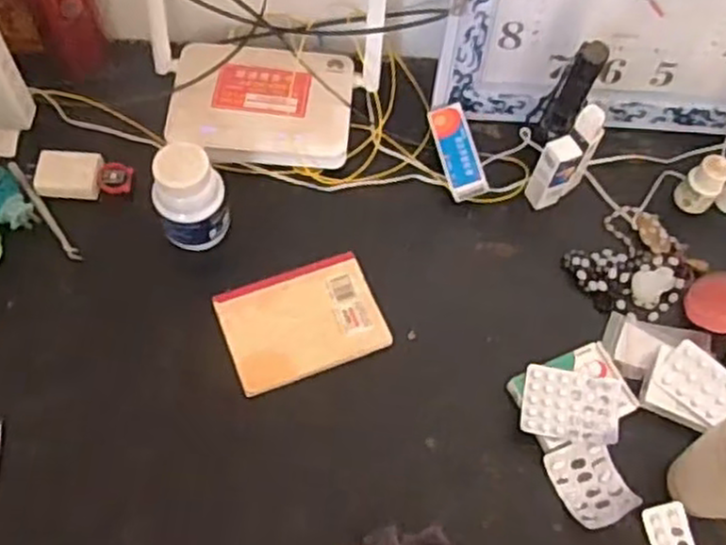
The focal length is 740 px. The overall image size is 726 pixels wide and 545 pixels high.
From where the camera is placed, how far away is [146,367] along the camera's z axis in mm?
704

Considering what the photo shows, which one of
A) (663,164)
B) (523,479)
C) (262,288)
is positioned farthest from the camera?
(663,164)

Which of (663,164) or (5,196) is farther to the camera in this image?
(663,164)

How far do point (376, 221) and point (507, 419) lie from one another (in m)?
0.257

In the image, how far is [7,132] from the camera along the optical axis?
792 mm

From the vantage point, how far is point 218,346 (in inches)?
27.99

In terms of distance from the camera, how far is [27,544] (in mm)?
629

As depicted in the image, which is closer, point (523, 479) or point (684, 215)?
point (523, 479)

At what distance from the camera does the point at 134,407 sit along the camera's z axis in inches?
27.02

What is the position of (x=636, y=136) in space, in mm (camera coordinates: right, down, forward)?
(317, -157, 856)

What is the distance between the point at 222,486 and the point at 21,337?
0.243 m

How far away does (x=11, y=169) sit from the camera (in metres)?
0.774

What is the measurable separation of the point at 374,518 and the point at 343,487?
3.8 cm

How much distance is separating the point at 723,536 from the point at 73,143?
0.749 m

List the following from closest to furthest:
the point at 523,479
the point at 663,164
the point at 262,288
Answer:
the point at 523,479
the point at 262,288
the point at 663,164

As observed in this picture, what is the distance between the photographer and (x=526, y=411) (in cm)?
68.4

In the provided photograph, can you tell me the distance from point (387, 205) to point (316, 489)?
12.35 inches

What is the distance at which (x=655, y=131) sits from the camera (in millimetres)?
854

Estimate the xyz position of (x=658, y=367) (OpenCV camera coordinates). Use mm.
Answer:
(282, 91, 708)

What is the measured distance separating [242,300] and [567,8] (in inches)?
17.46

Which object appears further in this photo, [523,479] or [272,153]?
[272,153]

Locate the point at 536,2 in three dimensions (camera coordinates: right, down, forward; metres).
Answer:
(0.176, -0.275, 0.753)

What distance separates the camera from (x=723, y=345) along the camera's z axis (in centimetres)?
73.7
